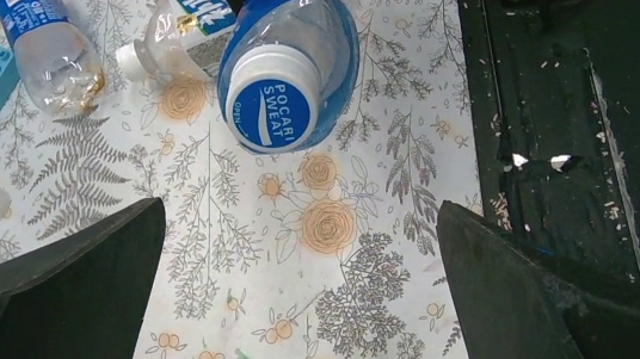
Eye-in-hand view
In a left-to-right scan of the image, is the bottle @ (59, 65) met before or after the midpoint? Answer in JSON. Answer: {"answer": "before"}
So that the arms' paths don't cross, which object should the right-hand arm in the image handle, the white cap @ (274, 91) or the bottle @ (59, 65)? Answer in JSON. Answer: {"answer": "the white cap"}
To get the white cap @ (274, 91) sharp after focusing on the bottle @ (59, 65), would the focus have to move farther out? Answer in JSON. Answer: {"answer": "no"}
